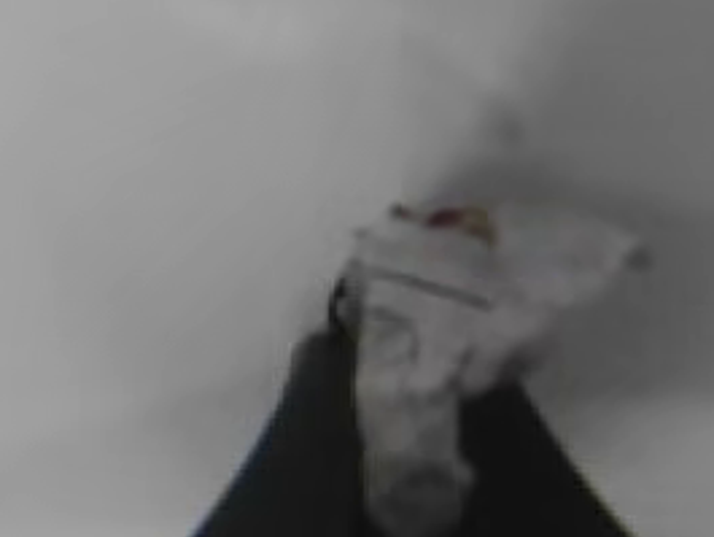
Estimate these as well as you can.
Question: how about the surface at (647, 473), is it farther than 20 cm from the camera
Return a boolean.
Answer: False

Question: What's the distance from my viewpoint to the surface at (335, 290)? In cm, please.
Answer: 12.2

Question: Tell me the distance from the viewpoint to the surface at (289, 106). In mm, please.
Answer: 111

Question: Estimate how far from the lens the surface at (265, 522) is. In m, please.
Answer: 0.089

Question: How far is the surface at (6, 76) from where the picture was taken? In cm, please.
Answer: 11.2

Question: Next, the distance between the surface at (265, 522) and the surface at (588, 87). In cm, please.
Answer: 4.4

